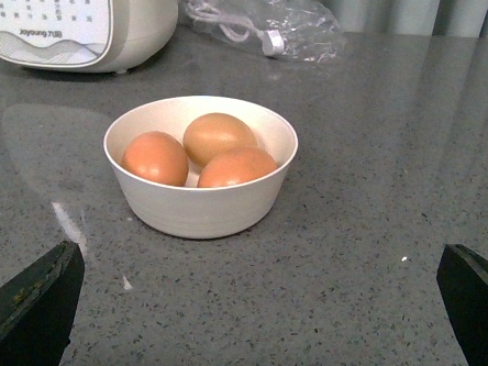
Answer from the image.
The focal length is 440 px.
Robot self-check: advance 7 cm in gripper direction; still short of the bowl at (188,211)?
(1) No
(2) Yes
2

Robot self-check: advance 20 cm in gripper direction; still short of the egg at (156,157)?
(1) No
(2) Yes
1

how far sideways is the egg at (156,157) from the tool tip
(1) left: 4.5 cm
(2) right: 4.5 cm
1

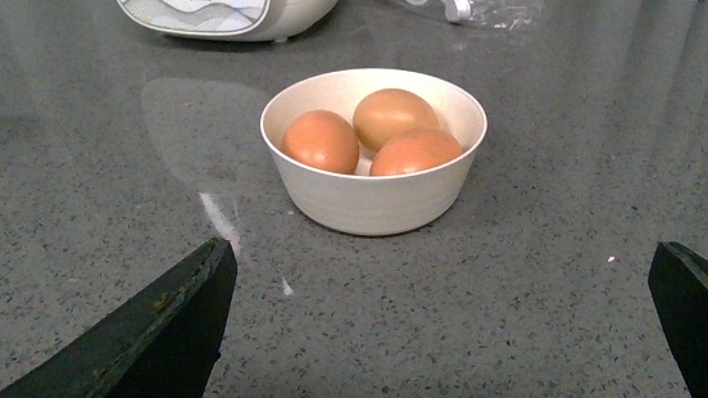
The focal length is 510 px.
Robot self-check: advance 30 cm in gripper direction; still short of the bowl at (363,204)?
(1) Yes
(2) No
2

Robot self-check: advance 20 cm in gripper direction; still short of the egg at (321,140)?
(1) No
(2) Yes
1

how far sideways is the egg at (321,140) from the tool tip
(1) right: 4.5 cm
(2) left: 4.5 cm
2

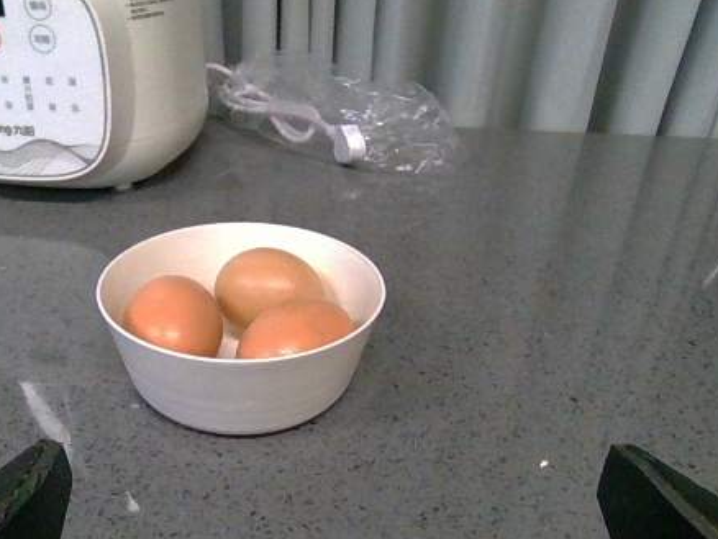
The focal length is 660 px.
Robot self-check: advance 20 cm in gripper direction; still short of the bowl at (223,395)?
(1) No
(2) Yes
1

Robot self-check: advance 6 cm in gripper direction; still short of the egg at (172,313)?
(1) No
(2) Yes
2

how far sideways is the bowl at (223,395) from the tool tip
(1) left: 2.5 cm
(2) right: 2.5 cm
1

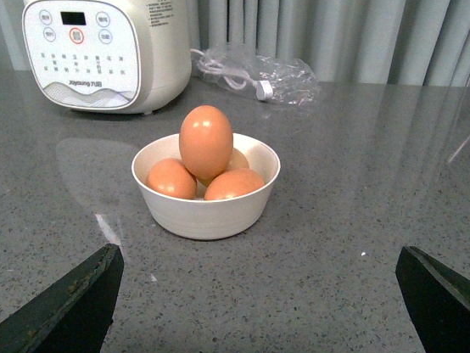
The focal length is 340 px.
Robot self-check: advance 20 cm in gripper direction; still short of the bowl at (198,219)?
(1) Yes
(2) No
2

Robot self-check: advance 6 cm in gripper direction; still short of the egg at (170,178)?
(1) Yes
(2) No
1

how far sideways is the egg at (170,178) from the tool tip
(1) right: 5.2 cm
(2) left: 5.2 cm
2

